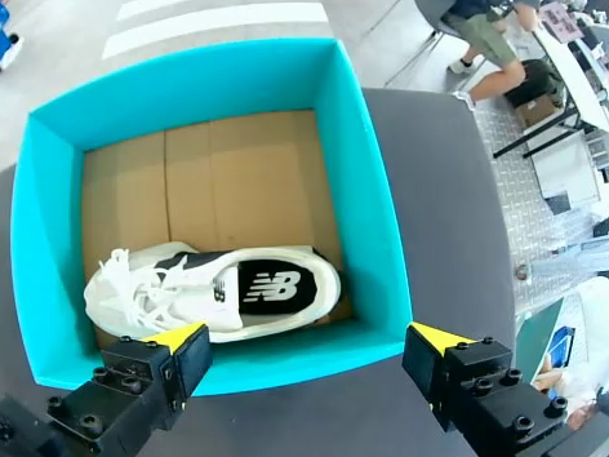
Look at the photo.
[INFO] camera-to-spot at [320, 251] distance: 334 mm
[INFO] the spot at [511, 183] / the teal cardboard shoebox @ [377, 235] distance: 1697 mm
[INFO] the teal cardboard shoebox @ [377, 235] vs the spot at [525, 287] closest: the teal cardboard shoebox @ [377, 235]
